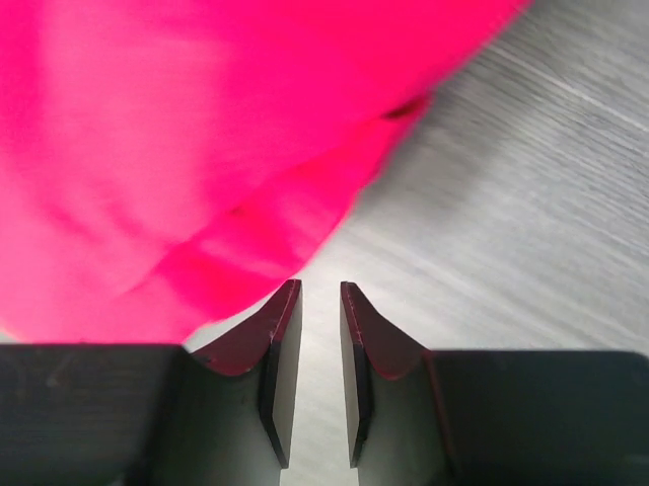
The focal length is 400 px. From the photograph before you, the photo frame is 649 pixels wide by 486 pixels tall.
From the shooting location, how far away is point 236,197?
0.196m

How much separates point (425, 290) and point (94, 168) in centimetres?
18.6

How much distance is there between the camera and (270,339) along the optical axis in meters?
0.088

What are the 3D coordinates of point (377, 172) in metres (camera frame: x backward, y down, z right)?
(-0.174, -0.031, 0.023)

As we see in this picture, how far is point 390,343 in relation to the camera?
86mm

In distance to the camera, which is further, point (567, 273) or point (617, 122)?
point (567, 273)

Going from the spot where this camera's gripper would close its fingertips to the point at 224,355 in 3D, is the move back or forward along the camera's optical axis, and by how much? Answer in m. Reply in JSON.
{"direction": "back", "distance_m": 0.072}

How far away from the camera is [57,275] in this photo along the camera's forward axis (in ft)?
0.875

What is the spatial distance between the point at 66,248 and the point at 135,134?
0.356 ft

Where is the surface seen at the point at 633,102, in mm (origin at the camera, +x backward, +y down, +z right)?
(-139, -49, 109)

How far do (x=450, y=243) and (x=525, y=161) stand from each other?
0.047m

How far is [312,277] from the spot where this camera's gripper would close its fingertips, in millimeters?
64

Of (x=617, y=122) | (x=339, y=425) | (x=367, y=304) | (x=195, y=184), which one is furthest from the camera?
(x=339, y=425)

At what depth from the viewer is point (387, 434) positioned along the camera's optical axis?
0.193 feet

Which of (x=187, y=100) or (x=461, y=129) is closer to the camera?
(x=461, y=129)

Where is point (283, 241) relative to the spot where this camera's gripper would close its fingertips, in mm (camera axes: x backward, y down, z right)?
(-51, -19, -19)

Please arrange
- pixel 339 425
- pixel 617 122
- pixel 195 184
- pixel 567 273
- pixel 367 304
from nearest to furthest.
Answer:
pixel 367 304
pixel 617 122
pixel 567 273
pixel 195 184
pixel 339 425

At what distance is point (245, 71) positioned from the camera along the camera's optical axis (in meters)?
0.164

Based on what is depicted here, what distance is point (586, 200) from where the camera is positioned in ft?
0.519

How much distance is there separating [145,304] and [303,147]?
0.157 metres

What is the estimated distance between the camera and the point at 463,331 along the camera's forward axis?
204 millimetres

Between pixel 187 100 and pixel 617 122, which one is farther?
pixel 187 100

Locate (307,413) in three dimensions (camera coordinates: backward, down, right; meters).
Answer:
(-0.267, 0.116, -0.012)

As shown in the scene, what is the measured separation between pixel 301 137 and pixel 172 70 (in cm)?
6.4

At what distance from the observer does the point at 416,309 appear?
20.4 centimetres

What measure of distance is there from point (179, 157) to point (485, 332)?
175mm

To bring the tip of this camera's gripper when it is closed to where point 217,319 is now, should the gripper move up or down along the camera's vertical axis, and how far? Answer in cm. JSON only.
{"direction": "down", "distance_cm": 2.8}
